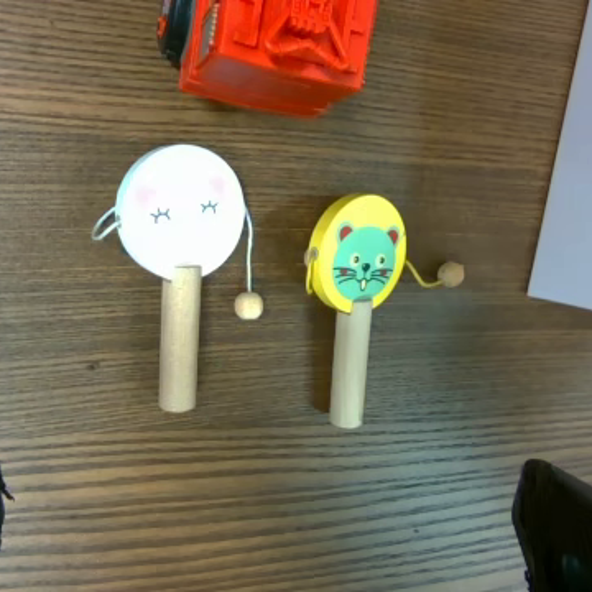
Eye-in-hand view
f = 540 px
the yellow cat-face rattle drum near (357, 244) offset from gripper (L/R) = 1.5 inches to the right
approach-axis distance from the gripper tips to the yellow cat-face rattle drum near (357, 244) = 5.3 inches
